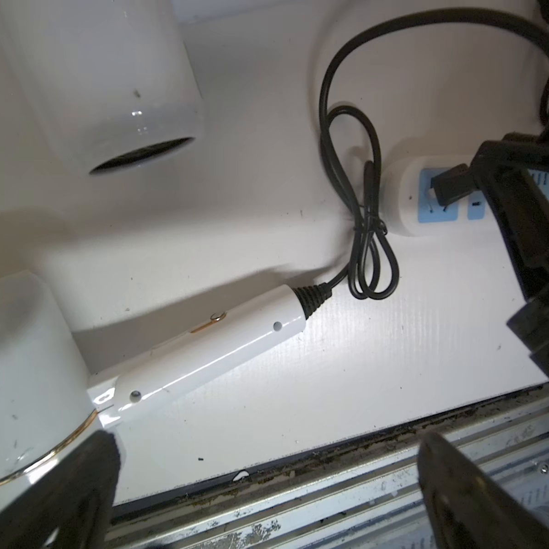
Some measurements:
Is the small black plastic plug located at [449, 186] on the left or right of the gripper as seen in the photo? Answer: right
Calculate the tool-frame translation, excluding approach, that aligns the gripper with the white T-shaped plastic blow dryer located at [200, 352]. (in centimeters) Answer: left 4, then down 3
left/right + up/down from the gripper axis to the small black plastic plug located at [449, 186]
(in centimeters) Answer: right 12, then up 5
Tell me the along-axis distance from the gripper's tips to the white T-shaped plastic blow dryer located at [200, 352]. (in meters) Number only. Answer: 0.08
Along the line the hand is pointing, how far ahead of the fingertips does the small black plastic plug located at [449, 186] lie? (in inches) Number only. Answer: 6
